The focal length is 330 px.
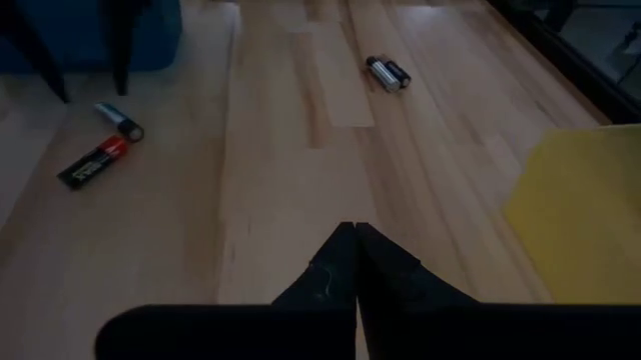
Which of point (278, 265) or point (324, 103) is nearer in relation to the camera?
point (278, 265)

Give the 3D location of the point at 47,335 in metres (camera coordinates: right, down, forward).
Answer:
(-0.149, 0.083, 0.174)

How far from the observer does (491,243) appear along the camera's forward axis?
23.0cm

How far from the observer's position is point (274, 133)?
285 mm

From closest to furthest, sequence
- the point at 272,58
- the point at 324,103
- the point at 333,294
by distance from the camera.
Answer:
1. the point at 333,294
2. the point at 324,103
3. the point at 272,58

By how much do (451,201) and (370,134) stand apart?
0.300 ft

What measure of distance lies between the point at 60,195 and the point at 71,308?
0.090 m

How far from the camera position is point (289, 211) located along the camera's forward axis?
23.5cm

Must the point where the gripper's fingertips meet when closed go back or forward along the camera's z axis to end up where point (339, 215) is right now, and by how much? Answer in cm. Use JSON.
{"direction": "forward", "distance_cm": 12.6}

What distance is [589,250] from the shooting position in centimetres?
17.5

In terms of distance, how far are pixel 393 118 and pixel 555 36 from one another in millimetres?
277

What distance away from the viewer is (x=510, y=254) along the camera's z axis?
8.85 inches

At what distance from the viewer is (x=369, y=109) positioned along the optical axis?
1.034ft

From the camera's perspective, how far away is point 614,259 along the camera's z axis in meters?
0.163

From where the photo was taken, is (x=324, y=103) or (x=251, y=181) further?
(x=324, y=103)

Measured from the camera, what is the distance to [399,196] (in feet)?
0.822

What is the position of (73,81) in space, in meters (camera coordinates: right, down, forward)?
(-0.243, -0.098, 0.312)

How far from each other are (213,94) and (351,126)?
0.450 feet

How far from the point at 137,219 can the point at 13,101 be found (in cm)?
19.1

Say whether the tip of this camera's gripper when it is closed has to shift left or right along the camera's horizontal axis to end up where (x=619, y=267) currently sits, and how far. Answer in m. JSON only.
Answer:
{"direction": "right", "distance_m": 0.137}

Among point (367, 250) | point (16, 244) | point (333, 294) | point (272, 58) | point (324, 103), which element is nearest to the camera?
point (333, 294)

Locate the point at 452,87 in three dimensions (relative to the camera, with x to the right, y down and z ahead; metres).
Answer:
(0.140, -0.103, 0.350)

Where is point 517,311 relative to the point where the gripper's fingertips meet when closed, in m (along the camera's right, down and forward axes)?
(0.010, -0.005, -0.075)

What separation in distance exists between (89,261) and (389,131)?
0.247 m

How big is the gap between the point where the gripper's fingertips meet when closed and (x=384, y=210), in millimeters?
137

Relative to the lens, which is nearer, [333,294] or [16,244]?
[333,294]

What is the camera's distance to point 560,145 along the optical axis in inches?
8.06
